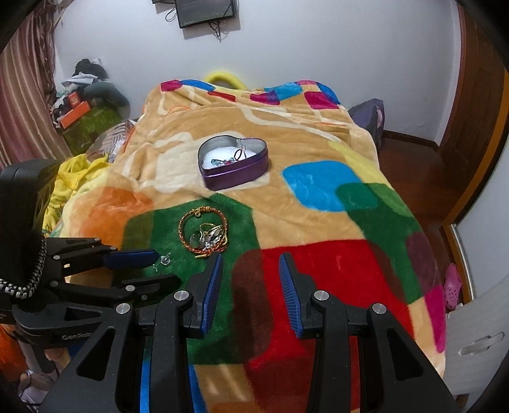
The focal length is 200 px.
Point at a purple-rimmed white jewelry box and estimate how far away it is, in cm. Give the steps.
Position in the image: (242, 171)
Edge pixels: (199, 167), (268, 151)
Span in pixels = sqrt((268 - 199)**2 + (167 - 151)**2) = 71 px
True span ~ 9.3 cm
Depth = focal length * true span / span in pixels = 200 * 9.3 / 71 = 26.2 cm
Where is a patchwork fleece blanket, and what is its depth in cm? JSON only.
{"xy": [324, 204], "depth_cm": 20.6}
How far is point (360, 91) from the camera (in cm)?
111.1
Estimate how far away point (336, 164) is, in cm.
26.0
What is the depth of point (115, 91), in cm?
116.4
